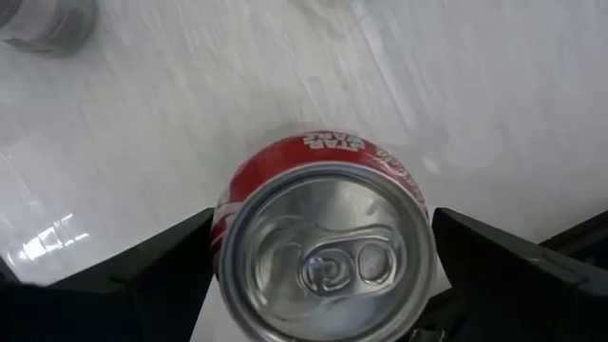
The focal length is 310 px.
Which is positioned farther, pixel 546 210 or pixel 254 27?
pixel 546 210

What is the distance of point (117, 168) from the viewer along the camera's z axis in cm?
19.6

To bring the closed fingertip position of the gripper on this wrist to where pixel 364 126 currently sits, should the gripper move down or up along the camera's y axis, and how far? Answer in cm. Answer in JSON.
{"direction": "up", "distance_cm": 4.7}

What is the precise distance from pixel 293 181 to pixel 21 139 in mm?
208

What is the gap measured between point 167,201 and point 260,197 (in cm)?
14.8

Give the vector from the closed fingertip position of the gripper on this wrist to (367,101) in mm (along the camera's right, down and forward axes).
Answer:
(32, -63, 85)

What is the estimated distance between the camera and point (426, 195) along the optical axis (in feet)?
0.678

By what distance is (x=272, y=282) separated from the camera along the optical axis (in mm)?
78

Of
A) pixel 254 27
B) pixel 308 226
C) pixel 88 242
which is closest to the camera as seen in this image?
pixel 308 226

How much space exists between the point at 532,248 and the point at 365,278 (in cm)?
4.1

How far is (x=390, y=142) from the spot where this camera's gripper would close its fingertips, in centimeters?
10.9

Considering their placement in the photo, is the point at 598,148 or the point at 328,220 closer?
the point at 328,220

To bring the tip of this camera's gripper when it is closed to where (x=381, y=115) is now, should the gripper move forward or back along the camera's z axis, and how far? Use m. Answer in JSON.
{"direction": "forward", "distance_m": 0.087}

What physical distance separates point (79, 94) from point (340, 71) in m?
0.161

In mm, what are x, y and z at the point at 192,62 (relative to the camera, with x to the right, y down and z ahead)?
(-66, -66, 185)

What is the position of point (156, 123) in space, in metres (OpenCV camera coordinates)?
(-0.090, -0.030, 0.192)

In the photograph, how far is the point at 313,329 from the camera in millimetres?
79

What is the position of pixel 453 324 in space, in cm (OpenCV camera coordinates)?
(10.5, 10.5, 20.9)

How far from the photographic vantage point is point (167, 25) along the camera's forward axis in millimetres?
181

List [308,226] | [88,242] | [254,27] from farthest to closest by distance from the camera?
[88,242]
[254,27]
[308,226]

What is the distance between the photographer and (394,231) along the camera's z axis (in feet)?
0.257

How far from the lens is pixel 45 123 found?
0.620 feet

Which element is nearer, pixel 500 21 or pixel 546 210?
pixel 500 21

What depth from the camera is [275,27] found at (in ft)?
0.601

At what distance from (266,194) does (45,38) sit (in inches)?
5.95

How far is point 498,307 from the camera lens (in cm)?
7.9

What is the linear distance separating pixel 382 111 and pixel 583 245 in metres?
0.161
